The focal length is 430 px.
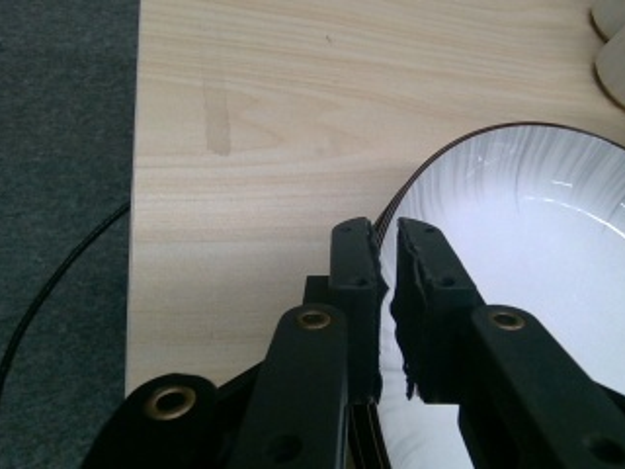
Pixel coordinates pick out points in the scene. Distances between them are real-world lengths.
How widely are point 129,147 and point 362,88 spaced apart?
0.759 m

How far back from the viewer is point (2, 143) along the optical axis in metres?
0.811

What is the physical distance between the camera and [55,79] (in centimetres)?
89.2

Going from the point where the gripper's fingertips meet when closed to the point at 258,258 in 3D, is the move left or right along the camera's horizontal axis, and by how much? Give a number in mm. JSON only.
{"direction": "left", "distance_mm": 39}

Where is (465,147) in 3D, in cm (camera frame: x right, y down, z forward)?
(5.4, -3.1, 14.5)

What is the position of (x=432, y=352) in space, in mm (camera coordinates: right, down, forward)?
(23, 22, 78)

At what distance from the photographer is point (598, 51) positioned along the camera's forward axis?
27.6 centimetres

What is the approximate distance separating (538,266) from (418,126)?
9.2 cm

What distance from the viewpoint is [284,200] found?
0.585 feet

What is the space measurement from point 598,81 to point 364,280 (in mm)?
290

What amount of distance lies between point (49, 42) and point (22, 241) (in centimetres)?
45.4

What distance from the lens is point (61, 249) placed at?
2.478 feet

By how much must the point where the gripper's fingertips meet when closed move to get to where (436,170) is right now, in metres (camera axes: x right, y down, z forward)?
(0.022, -0.029, 0.026)

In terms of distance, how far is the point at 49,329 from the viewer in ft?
2.303

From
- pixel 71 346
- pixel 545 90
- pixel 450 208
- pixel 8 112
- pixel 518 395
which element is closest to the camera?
pixel 518 395

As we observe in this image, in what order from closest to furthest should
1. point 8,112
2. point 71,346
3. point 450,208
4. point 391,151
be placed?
1. point 450,208
2. point 391,151
3. point 71,346
4. point 8,112

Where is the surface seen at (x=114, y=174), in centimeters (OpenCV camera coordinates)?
(-37.2, -11.3, 83.1)

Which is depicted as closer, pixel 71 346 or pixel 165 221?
pixel 165 221

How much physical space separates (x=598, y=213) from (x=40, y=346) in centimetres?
77.2

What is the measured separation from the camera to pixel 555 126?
160 millimetres

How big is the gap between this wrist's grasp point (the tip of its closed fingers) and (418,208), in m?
0.036

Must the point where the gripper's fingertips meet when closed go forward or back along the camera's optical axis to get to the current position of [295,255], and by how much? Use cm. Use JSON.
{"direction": "forward", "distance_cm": 5.7}

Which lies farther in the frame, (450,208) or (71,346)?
(71,346)

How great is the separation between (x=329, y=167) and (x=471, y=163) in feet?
0.207

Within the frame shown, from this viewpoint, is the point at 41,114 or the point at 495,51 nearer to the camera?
the point at 495,51

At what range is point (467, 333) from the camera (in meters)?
0.072

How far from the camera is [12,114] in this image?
840 millimetres
